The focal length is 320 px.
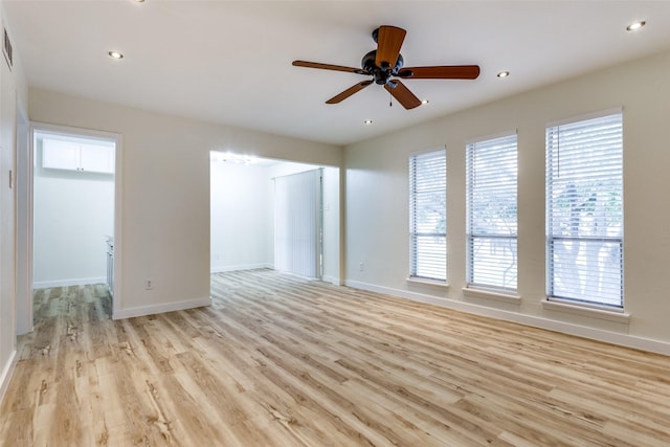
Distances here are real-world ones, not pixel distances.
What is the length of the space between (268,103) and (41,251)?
5283mm

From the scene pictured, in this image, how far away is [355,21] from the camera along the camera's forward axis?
2354 millimetres

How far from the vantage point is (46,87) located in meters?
3.48

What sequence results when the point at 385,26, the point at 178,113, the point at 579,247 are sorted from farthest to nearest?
the point at 178,113 → the point at 579,247 → the point at 385,26

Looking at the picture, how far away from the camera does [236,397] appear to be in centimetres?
216

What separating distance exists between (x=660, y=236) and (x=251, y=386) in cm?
369

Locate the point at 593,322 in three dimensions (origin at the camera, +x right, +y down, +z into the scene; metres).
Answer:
(2.57, 0.99, 3.18)

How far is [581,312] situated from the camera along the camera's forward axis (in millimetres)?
3244

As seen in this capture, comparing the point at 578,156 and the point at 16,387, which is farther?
the point at 578,156

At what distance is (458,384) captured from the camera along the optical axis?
7.63 feet

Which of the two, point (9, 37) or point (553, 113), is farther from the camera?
point (553, 113)

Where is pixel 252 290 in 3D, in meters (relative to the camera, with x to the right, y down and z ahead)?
(-1.44, 1.18, 5.62)

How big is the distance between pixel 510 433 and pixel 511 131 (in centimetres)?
322

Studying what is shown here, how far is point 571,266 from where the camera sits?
3.37m

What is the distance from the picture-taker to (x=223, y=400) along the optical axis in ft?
6.95

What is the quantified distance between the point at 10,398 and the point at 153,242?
90.4 inches

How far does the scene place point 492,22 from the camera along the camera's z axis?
2375 mm

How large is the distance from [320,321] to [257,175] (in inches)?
210

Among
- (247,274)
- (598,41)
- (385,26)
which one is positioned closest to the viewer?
(385,26)

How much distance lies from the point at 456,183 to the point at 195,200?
365cm

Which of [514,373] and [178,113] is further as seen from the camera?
[178,113]

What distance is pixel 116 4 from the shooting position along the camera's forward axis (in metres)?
2.17

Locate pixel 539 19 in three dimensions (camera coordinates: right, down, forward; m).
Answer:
(1.50, -1.49, 2.34)
